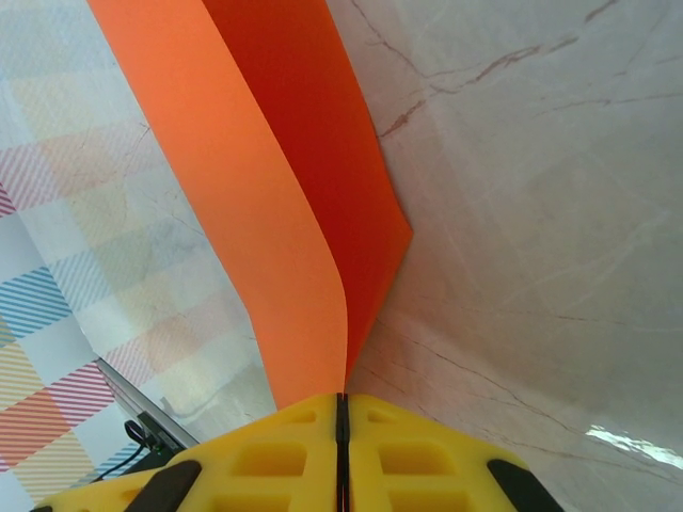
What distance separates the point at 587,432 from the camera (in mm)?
88

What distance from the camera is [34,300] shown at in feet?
2.078

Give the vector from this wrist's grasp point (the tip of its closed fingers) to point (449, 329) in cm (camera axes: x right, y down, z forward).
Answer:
(2.6, -1.7, 1.0)

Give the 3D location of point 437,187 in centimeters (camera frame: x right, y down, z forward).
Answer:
(2.1, -1.5, 8.8)

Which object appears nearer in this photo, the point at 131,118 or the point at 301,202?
the point at 301,202

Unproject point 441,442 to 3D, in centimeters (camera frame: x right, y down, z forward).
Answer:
(1.7, 3.0, 6.7)

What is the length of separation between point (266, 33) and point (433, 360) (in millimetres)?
88

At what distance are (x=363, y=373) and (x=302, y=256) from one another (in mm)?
54

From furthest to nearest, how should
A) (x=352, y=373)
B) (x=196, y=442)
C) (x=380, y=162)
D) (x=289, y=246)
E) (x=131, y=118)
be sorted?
1. (x=196, y=442)
2. (x=131, y=118)
3. (x=352, y=373)
4. (x=289, y=246)
5. (x=380, y=162)

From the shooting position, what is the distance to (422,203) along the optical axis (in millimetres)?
92

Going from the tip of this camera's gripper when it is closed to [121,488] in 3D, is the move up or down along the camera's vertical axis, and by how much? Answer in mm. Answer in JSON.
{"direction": "down", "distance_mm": 35}

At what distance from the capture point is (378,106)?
3.51 inches

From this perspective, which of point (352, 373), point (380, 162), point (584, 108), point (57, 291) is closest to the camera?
point (584, 108)

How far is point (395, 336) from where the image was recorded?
11.9cm

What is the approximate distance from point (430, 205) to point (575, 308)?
3.5 cm

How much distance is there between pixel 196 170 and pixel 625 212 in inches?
4.47

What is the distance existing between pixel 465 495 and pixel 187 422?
14.94 inches

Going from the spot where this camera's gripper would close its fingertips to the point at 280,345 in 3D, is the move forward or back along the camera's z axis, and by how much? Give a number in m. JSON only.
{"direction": "forward", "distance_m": 0.052}

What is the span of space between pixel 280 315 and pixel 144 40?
0.296 ft

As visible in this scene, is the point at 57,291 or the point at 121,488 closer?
the point at 121,488

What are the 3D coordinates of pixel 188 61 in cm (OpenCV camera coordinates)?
(-3.8, -5.0, 10.6)

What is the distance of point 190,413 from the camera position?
35.1 cm

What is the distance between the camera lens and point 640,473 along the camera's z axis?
8.4 centimetres

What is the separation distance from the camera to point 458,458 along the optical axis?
6.2cm

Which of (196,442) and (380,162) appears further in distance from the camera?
(196,442)

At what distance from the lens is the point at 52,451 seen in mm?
662

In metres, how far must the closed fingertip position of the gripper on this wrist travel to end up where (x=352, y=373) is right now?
0.052
